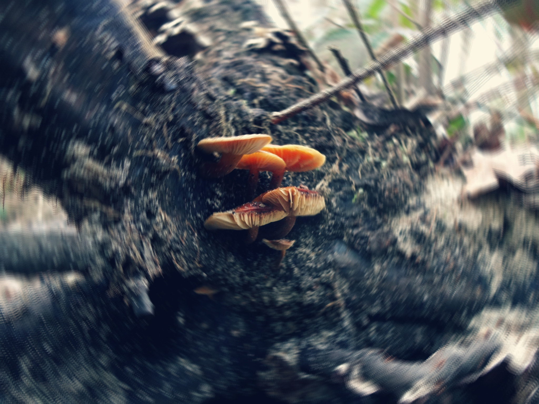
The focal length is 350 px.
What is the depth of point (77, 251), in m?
0.129
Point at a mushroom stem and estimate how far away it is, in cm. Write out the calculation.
Position in the image: (221, 166)
Edge pixels: (201, 173), (241, 156)
Apparent size = sqrt((241 - 201)^2 + (173 - 156)^2) = 43 px
Physical size ≈ 2.0 cm
Distance = focal length * physical size / apparent size = 350 * 2.0 / 43 = 16.3 cm
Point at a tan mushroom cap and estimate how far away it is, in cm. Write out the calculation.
Position in the image: (244, 217)
Edge pixels: (204, 223), (284, 211)
Apparent size = sqrt((284 - 204)^2 + (223 - 211)^2) = 81 px
Physical size ≈ 3.7 cm
Distance = focal length * physical size / apparent size = 350 * 3.7 / 81 = 16.0 cm
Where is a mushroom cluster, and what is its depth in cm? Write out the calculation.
Position in the image: (257, 157)
Edge pixels: (199, 149), (325, 161)
Apparent size = sqrt((325 - 199)^2 + (161 - 149)^2) = 127 px
Physical size ≈ 6.0 cm
Distance = focal length * physical size / apparent size = 350 * 6.0 / 127 = 16.5 cm
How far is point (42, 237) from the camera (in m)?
0.123
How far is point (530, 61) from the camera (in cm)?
14.5
